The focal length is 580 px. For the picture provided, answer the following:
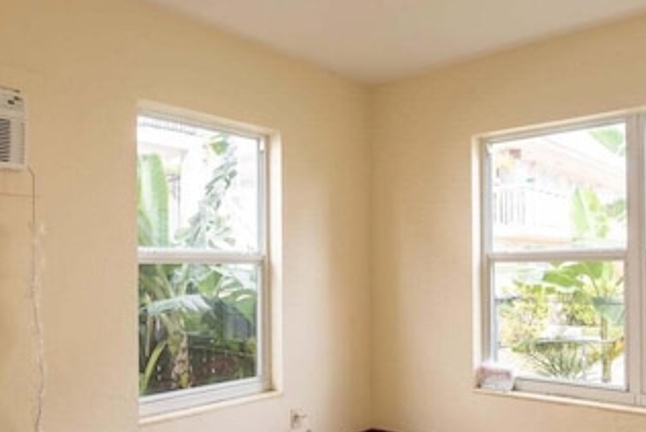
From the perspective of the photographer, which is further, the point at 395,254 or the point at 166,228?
the point at 395,254

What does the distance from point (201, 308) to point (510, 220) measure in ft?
6.01

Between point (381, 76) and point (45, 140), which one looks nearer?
point (45, 140)

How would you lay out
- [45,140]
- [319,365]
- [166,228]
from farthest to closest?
1. [319,365]
2. [166,228]
3. [45,140]

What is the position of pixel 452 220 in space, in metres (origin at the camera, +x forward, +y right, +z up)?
(3.49, 0.80, -0.03)

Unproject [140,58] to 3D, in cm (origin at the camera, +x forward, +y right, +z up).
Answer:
(282, -82, 71)

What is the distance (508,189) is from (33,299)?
2519mm

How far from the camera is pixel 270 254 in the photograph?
338cm

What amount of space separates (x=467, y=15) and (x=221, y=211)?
1.61m

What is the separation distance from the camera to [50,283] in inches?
96.6

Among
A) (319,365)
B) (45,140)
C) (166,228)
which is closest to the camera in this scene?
(45,140)

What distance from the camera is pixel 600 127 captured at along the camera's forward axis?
3046mm

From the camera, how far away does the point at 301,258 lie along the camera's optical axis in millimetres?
3469

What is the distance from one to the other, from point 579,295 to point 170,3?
2523mm

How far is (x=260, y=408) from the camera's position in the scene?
3.16 meters

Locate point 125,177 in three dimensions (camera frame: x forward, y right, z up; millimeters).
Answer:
(2741, -876, 163)

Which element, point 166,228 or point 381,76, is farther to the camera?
point 381,76

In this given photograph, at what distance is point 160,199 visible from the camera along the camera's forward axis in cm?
294

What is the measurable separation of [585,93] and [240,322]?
2219 mm

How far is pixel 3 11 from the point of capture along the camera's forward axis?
95.6 inches

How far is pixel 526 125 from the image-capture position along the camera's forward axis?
10.5 feet

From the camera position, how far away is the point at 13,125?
2.37m

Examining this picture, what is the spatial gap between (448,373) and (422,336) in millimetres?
287
